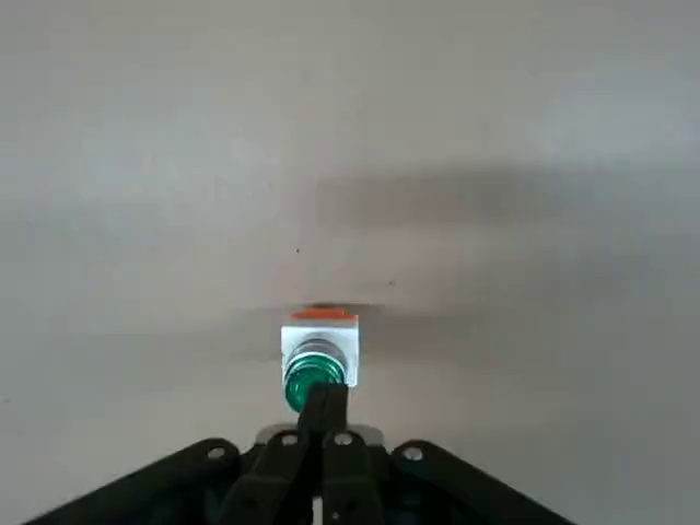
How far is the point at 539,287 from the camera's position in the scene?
23.6 cm

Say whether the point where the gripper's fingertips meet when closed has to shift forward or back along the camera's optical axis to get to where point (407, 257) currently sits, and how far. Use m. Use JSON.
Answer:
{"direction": "forward", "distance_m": 0.077}

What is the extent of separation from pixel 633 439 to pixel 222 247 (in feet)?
0.880

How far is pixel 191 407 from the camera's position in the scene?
0.825 feet

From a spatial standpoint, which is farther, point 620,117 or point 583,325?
point 583,325

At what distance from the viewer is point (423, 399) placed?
24.9 centimetres

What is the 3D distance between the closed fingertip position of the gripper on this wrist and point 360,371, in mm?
92

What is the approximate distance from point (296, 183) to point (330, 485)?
0.169 meters

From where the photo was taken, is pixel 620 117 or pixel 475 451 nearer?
pixel 620 117

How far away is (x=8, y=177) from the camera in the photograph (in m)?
0.226

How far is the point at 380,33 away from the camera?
211 millimetres

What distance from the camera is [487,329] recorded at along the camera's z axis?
0.241m

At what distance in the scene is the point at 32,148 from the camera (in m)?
0.223

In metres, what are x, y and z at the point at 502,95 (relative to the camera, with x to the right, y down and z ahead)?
(0.077, -0.089, 0.216)

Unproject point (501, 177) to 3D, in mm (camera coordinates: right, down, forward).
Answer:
(79, -48, 224)

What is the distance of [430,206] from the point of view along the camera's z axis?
0.227 metres

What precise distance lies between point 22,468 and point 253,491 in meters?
0.269

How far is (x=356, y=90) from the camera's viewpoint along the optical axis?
0.709 ft

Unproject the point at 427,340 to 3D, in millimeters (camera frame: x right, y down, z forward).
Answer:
(43, 41, 242)

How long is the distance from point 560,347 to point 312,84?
0.654 feet

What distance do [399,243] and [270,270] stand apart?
72mm

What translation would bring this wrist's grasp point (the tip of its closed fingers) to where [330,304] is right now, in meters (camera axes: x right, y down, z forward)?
(-0.004, -0.030, 0.083)

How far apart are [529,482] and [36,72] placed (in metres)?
0.361

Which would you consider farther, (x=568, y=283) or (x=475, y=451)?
(x=475, y=451)

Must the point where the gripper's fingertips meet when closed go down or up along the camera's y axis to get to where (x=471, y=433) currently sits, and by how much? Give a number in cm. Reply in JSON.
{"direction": "down", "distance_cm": 4.9}
